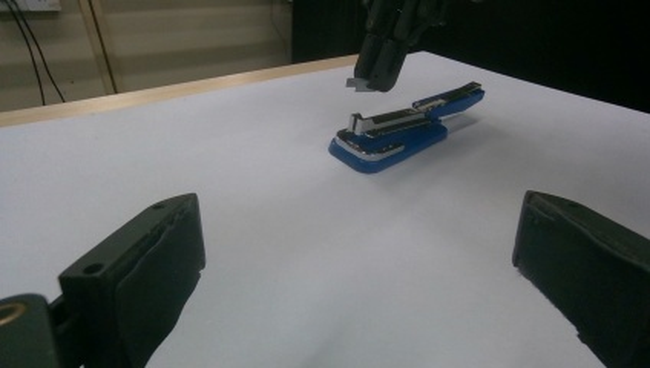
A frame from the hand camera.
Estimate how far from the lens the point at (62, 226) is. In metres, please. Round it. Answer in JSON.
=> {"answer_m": 0.21}
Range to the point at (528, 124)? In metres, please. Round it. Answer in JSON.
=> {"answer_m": 0.41}
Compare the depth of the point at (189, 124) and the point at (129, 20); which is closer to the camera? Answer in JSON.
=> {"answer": "point at (189, 124)"}
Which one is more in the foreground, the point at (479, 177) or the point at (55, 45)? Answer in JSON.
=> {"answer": "point at (479, 177)"}
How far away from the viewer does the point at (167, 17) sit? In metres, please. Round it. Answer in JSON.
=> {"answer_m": 1.35}
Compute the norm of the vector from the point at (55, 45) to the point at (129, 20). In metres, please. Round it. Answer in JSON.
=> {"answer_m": 0.27}
